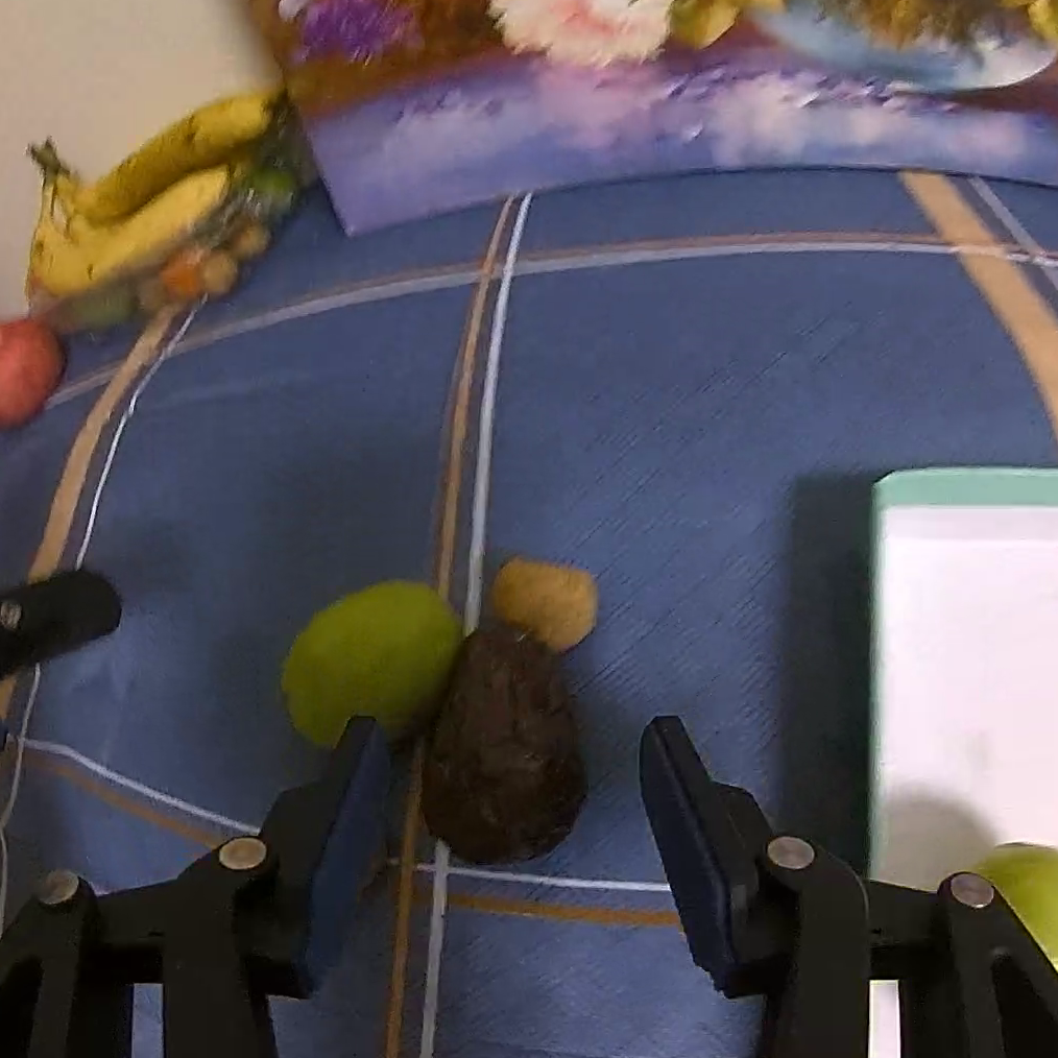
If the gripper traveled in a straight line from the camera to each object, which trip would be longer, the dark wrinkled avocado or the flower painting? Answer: The flower painting
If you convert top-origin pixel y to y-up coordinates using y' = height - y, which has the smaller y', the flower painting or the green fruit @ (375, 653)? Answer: The green fruit
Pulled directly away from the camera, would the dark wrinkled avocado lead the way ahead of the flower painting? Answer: No
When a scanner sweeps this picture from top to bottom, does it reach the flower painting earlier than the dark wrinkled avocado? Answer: Yes
